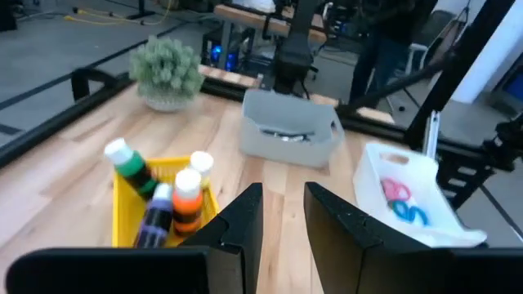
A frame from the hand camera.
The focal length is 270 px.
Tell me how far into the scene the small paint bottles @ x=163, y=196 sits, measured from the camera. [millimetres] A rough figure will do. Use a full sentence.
The small paint bottles @ x=163, y=196 appear at a camera distance of 325 millimetres.
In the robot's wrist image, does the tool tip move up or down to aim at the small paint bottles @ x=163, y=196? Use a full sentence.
In this camera frame, the fingers aim at the small paint bottles @ x=163, y=196 once they move down.
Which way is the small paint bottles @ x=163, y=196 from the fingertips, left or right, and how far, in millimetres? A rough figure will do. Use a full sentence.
The off-center distance of the small paint bottles @ x=163, y=196 from the gripper centerline is 133 millimetres to the left.
